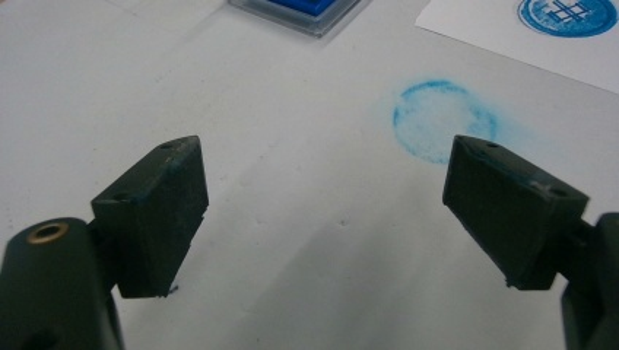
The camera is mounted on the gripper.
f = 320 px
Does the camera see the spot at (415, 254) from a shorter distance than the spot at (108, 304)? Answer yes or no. No.
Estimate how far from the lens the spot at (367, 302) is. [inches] 4.5in.
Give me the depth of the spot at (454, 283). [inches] 4.4in.
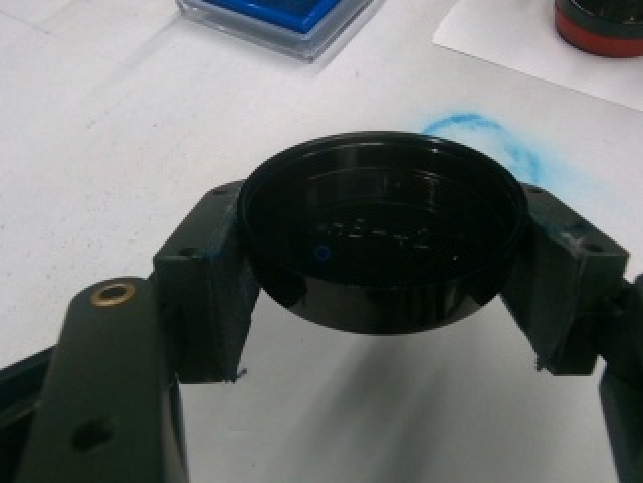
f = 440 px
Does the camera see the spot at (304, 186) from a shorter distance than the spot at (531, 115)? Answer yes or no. Yes.
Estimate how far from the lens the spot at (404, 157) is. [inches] 3.5in.
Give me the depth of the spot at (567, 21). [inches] 6.8in.
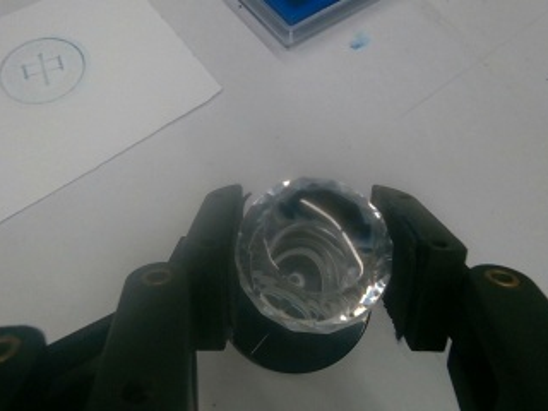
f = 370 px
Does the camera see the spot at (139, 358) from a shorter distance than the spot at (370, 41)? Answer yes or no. Yes.
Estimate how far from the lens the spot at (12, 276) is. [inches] 5.6in.
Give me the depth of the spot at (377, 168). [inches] 6.6in.
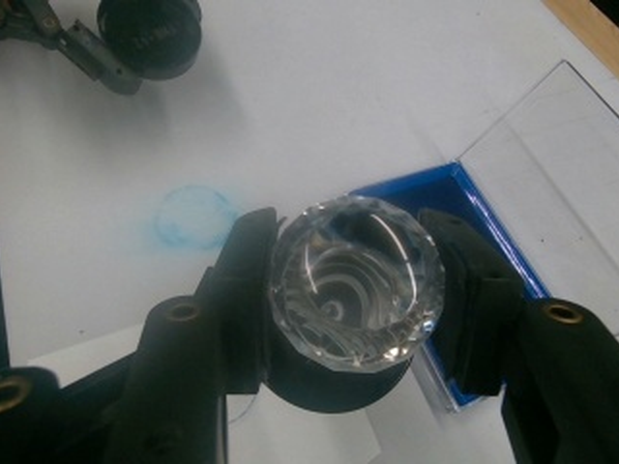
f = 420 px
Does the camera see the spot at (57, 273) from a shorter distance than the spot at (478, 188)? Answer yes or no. Yes.
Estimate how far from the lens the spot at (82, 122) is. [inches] 10.8in.
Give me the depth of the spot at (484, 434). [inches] 8.5in.
